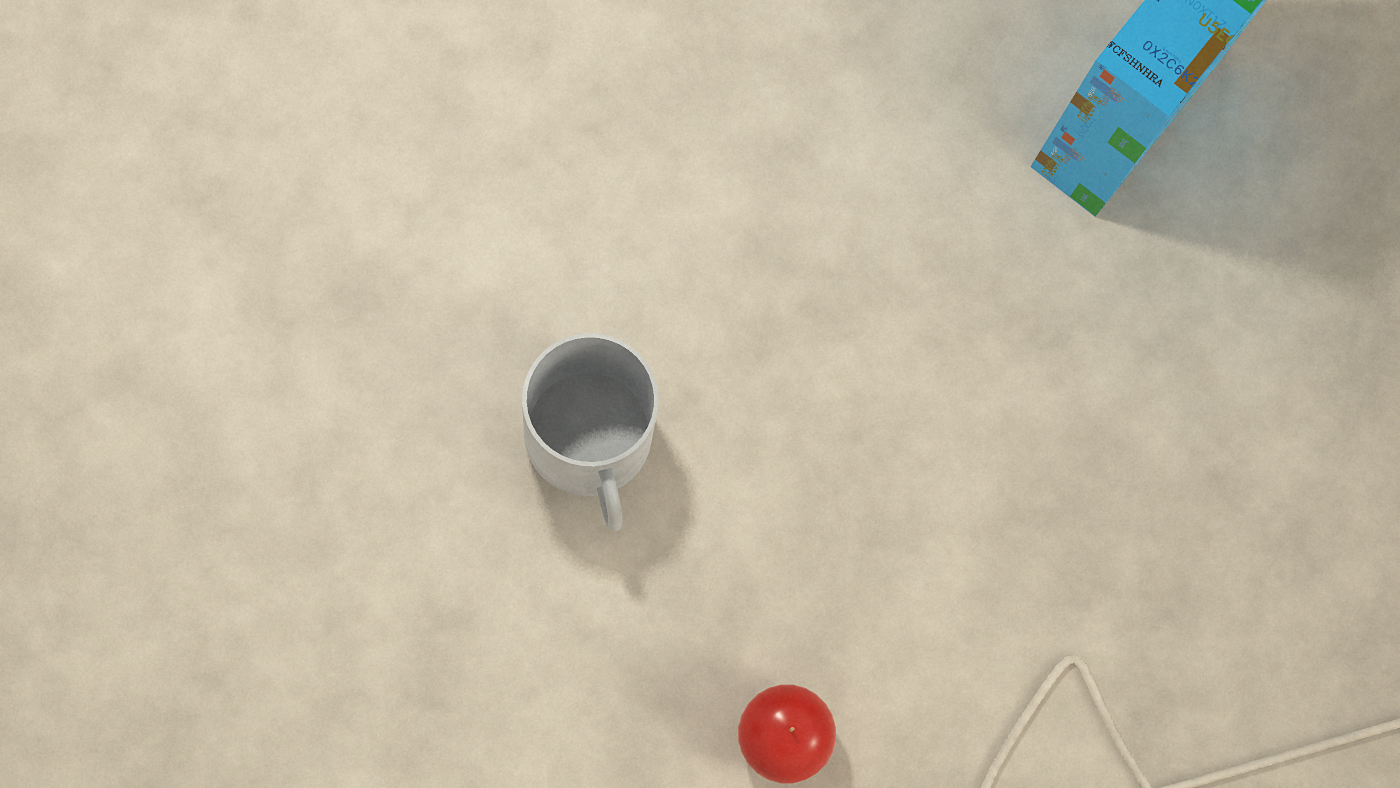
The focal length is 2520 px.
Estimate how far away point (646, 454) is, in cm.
177.5
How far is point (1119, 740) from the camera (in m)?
1.772
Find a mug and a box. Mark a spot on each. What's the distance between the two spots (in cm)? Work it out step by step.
Mug: at (590, 417), depth ≈ 180.2 cm
Box: at (1137, 93), depth ≈ 164.0 cm
Gap across the image ≈ 42.1 cm
Depth gap = 180.2 - 164.0 = 16.2 cm
Total distance = sqrt(gap across the image^2 + depth gap^2) = sqrt(42.1^2 + 16.2^2) = 45.1 cm
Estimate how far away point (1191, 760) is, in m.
1.778
